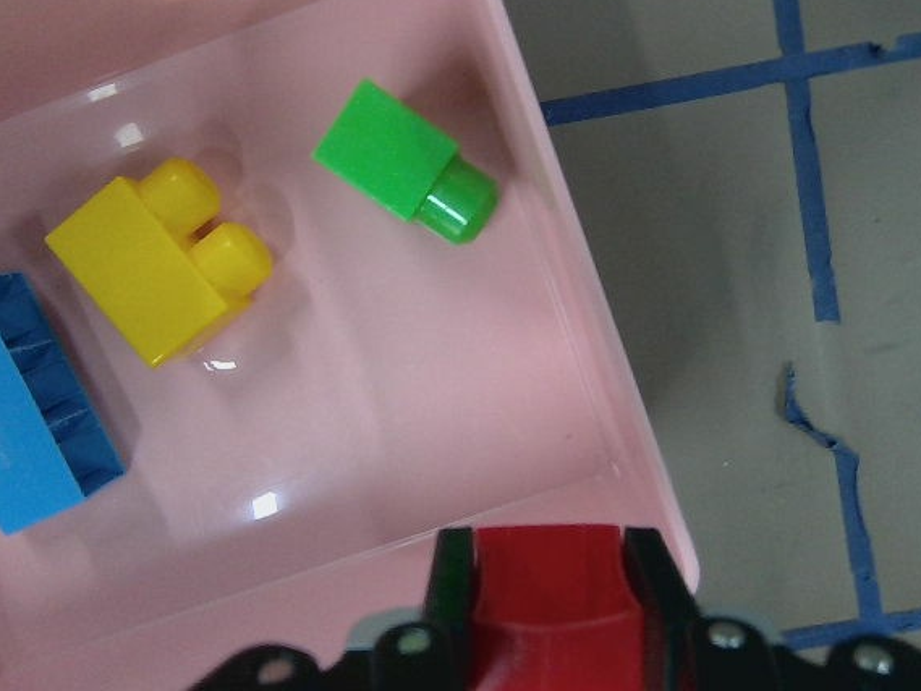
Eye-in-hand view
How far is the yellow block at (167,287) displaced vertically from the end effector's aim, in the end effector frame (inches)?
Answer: 2.0 up
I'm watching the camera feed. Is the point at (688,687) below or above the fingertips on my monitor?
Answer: below
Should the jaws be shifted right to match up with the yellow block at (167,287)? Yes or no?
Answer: no
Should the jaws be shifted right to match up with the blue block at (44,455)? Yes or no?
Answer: no
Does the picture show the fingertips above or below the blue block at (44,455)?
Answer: below
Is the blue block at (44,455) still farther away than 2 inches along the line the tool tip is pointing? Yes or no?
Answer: yes
